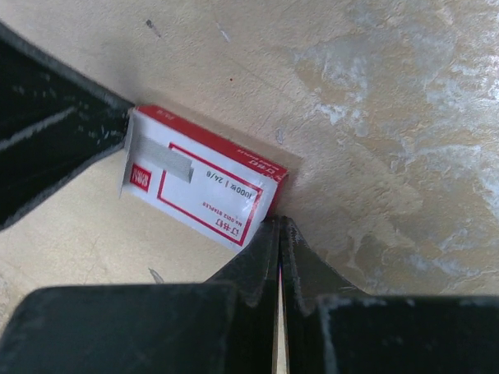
Width of the box please. I need it in m.
0.041 m

Along the viewing direction, how far away is the box (m)?
0.142 m

